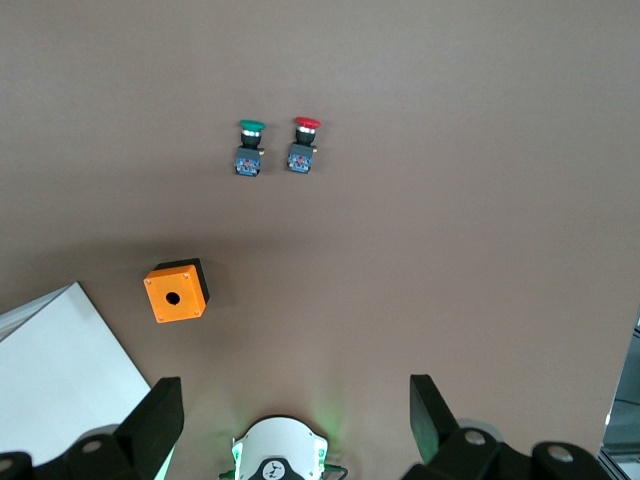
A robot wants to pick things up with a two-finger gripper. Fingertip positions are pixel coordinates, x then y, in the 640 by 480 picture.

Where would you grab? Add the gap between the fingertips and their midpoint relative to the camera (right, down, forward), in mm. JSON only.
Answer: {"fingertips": [[233, 144], [270, 152]], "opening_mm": 57, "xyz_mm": [-105, -141, 585]}

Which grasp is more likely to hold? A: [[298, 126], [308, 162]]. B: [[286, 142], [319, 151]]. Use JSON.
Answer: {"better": "B", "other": "too_narrow"}

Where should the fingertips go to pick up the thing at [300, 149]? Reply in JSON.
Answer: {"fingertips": [[285, 140], [321, 148]]}

